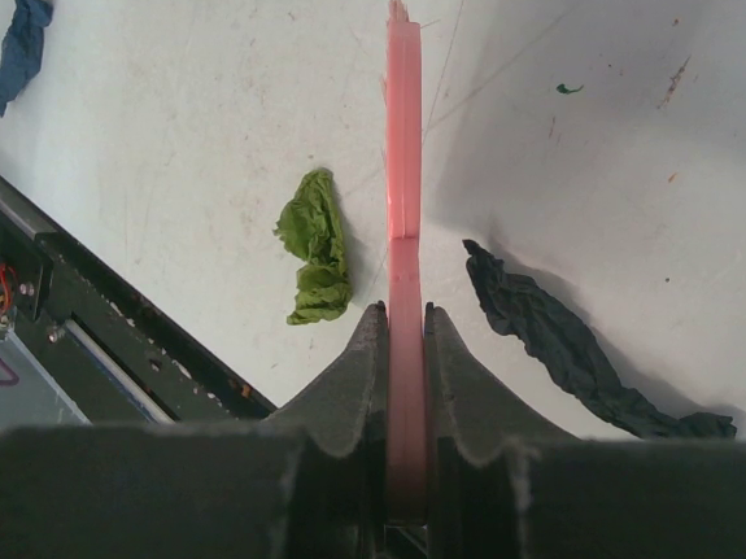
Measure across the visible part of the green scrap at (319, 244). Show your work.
Real size ≈ 3.6 cm
Endpoints: (287, 250), (343, 241)
Apparent size = sqrt((343 - 287)^2 + (250 - 241)^2) = 57 px
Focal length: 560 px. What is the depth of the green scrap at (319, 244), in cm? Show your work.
Depth = focal length * real size / apparent size = 560 * 3.6 / 57 = 35.4 cm
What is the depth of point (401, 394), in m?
0.099
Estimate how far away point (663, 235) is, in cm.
24.4
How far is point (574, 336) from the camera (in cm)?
26.0
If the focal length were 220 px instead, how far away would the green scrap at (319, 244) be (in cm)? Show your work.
Depth = focal length * real size / apparent size = 220 * 3.6 / 57 = 13.9 cm
